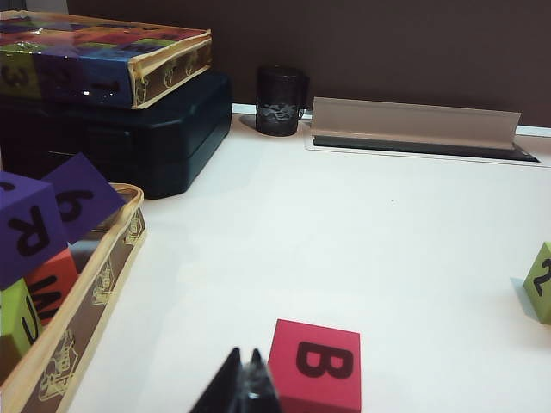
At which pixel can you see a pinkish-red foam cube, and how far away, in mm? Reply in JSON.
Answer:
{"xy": [316, 366], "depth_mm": 211}

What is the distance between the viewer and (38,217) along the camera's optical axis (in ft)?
0.822

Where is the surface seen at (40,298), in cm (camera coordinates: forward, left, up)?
(26.8, 16.6, -6.2)

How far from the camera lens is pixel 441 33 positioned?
65.3 centimetres

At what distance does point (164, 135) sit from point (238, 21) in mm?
333

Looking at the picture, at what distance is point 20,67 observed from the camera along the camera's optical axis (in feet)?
1.368

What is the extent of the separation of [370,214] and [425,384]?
22.1 cm

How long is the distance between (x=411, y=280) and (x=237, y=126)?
439mm

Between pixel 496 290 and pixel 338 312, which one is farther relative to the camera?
pixel 496 290

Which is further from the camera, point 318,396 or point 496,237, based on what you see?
point 496,237

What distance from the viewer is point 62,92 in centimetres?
42.6

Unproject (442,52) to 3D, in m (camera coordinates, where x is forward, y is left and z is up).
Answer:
(0.668, -0.272, 0.265)

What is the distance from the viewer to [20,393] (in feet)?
0.613

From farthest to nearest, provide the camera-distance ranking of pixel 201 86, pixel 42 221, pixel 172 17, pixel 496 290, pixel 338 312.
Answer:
pixel 172 17
pixel 201 86
pixel 496 290
pixel 338 312
pixel 42 221

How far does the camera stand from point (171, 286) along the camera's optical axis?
327 mm

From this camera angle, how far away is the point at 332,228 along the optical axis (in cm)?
42.5

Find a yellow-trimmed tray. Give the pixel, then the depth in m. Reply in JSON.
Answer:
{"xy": [82, 297], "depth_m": 0.250}

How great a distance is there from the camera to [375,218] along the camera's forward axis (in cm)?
45.0

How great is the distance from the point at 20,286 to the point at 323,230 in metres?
0.273

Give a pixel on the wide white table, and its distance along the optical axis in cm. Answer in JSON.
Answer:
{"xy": [344, 249], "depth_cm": 39.1}
